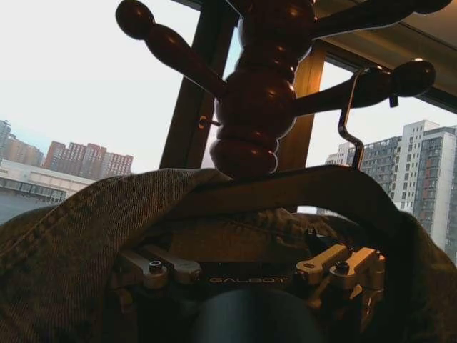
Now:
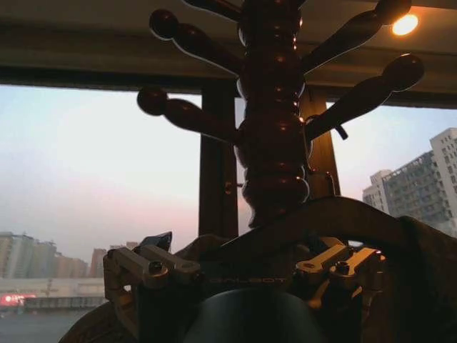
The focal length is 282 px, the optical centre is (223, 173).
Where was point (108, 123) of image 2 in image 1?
[88, 5]
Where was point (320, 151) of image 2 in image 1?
hidden
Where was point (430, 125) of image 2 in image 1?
[408, 113]
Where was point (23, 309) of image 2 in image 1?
out of view
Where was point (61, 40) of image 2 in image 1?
out of view
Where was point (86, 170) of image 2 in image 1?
[54, 54]
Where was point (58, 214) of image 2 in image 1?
[16, 95]
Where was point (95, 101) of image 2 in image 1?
out of view
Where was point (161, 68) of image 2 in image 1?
out of view
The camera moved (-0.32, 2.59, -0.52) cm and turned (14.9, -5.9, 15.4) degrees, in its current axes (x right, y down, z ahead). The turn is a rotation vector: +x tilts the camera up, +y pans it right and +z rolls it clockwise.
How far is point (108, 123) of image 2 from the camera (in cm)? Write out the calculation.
Same point in image 1: (88, 5)
Lens distortion: small
Corrected for the turn = (88, 5) rotated by (-14.9, 5.9, -15.4) degrees = (107, 128)
Disparity in y = 128 - 123 = 5 px, too small to triangulate
Depth by eye ≈ 146.3 cm
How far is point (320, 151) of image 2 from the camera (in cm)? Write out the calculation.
Same point in image 1: hidden, so can't triangulate
Depth by eye ≈ 141.8 cm
